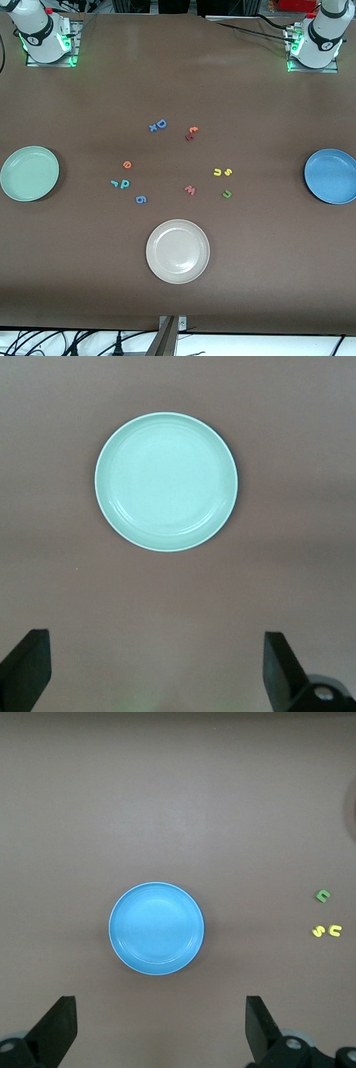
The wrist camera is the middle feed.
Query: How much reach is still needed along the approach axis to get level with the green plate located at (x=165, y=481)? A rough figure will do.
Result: approx. 37 centimeters
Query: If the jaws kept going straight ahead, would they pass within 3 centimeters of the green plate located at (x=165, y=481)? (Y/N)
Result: N
